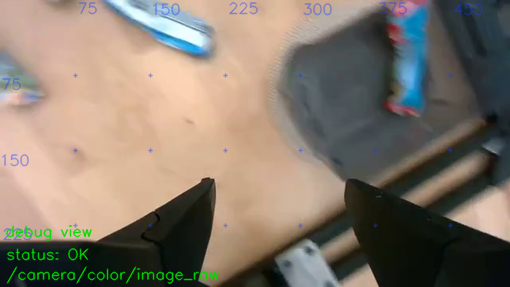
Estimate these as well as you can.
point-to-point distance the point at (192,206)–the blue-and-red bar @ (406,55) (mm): 291
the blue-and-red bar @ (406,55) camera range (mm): 275
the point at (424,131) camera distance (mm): 321
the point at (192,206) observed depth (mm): 77
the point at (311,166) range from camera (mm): 322
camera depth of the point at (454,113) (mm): 321
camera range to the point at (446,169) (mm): 328
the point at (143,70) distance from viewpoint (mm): 291
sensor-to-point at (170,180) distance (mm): 308
